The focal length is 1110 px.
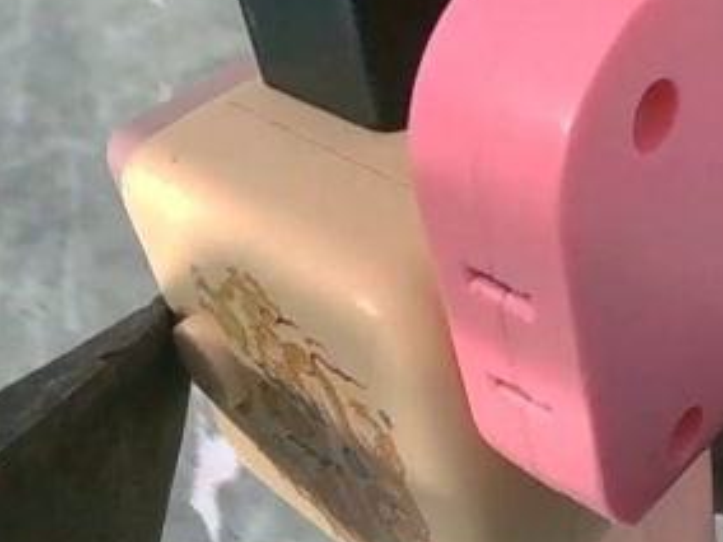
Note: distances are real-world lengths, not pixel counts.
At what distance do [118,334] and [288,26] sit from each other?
43mm

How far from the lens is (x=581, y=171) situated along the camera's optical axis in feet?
0.26

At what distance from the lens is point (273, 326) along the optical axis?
0.397 ft

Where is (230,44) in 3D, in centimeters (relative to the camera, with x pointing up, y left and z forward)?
(4.5, 2.5, 22.3)

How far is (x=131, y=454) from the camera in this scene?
13.0cm

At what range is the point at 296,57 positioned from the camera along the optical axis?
125 mm

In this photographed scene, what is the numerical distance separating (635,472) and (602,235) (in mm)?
28

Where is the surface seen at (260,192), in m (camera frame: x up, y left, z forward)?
(0.008, 0.010, 0.117)

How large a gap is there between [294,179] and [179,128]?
0.02m

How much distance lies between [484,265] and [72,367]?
5.7 centimetres

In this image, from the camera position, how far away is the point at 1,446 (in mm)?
102

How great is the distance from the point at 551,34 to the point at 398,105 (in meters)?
0.04

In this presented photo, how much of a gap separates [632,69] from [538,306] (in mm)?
20

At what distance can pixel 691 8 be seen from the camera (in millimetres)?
80

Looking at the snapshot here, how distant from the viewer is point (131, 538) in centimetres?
13.0

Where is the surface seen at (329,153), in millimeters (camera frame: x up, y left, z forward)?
(13, 3, 119)

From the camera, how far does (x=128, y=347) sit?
0.439 ft

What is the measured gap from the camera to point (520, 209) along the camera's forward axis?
0.08 meters
